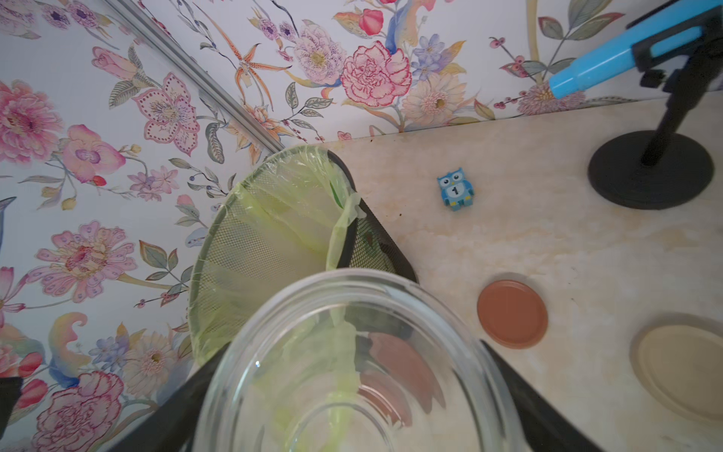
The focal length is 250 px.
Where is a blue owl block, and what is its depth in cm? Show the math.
Position in the image: (458, 192)
Opposite edges: (448, 173), (463, 206)
Apparent span = √((463 − 448)² + (206 − 173)²) = 36 px
Real span ≈ 6.6 cm
Distance from the camera = focal length × real span / apparent span = 250 × 6.6 / 36 = 45.8 cm
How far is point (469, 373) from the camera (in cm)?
8.2
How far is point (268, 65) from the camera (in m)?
0.559
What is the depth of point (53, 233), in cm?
48.4
